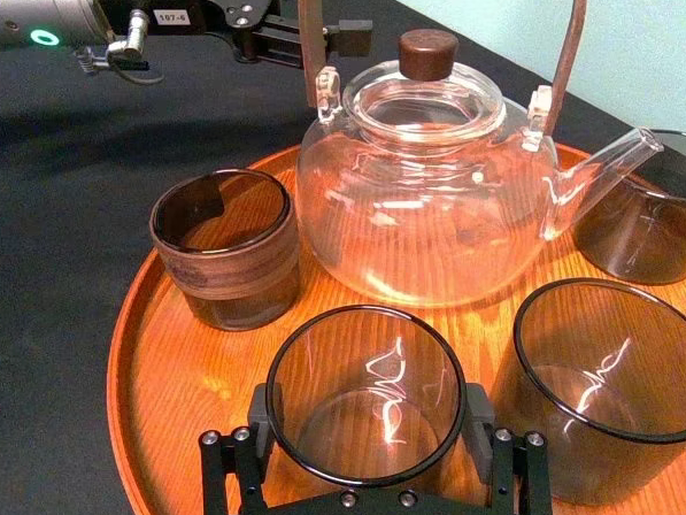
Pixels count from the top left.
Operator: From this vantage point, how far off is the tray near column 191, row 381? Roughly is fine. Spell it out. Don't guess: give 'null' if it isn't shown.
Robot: twenty-two centimetres
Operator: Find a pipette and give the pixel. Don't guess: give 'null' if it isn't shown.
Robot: null
